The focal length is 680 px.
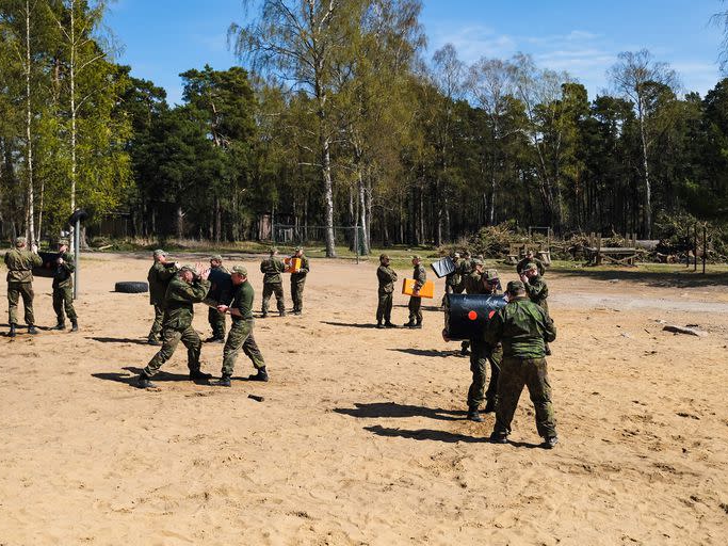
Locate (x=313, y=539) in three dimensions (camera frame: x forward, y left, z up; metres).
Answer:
(5.33, 0.39, -2.09)

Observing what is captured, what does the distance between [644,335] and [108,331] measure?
1161 cm

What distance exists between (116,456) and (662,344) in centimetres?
1111

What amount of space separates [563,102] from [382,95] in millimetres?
21560

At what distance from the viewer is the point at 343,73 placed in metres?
38.7

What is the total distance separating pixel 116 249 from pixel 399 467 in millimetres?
41951

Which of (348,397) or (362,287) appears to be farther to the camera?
(362,287)

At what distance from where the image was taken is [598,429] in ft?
27.2

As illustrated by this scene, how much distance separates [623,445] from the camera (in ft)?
25.3

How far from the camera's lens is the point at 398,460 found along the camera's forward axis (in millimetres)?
7159

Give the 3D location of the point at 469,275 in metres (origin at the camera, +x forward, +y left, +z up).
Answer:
(12.93, -2.01, -0.05)

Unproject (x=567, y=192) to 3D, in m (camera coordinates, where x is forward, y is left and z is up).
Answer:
(68.42, -20.52, 8.11)

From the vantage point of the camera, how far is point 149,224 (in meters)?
59.6

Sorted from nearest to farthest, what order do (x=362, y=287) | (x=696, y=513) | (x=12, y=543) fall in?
(x=12, y=543) < (x=696, y=513) < (x=362, y=287)

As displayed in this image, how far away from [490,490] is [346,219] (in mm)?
72526

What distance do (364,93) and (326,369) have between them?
98.6 feet

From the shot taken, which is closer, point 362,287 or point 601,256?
point 362,287

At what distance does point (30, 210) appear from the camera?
30.5m

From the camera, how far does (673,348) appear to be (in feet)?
44.5

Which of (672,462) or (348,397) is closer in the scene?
(672,462)

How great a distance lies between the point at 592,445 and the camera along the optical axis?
7.67 m

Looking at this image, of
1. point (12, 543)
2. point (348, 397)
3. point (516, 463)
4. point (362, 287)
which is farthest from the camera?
point (362, 287)

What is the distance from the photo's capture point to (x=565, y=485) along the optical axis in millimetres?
6469
